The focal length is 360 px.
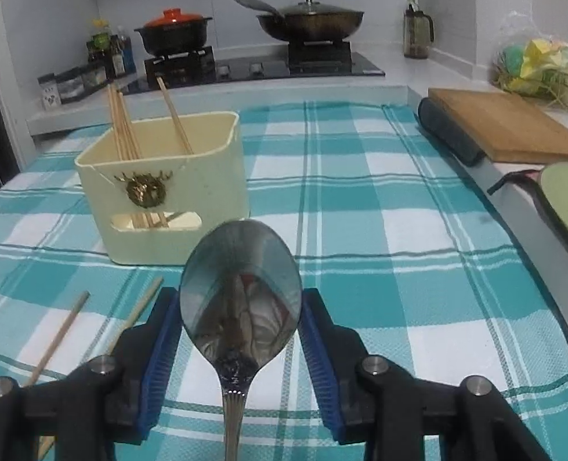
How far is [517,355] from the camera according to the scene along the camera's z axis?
207 mm

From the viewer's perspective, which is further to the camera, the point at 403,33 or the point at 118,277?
the point at 403,33

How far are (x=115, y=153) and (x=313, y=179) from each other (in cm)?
23.5

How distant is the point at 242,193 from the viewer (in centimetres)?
32.4

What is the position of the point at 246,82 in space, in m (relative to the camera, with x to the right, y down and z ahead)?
(-0.077, -0.321, 0.721)

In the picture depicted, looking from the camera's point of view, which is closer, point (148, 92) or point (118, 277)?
point (118, 277)

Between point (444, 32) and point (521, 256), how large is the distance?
0.785m

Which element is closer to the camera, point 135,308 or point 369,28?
point 135,308

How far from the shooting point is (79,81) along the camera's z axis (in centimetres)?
78.4

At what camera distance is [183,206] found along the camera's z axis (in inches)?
11.00

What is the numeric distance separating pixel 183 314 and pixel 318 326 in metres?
0.041

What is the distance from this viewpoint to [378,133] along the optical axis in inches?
21.80

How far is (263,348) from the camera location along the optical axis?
0.099m

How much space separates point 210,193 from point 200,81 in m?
0.595

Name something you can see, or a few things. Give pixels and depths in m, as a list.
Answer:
- wooden board [511,126]: 0.385 m
- metal spoon [241,282]: 0.102 m
- holder [186,201]: 0.277 m

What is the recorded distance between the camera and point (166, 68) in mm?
824

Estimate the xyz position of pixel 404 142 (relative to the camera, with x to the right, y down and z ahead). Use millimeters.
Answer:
(192, -134, 527)

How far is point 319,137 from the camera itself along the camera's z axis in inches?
21.55
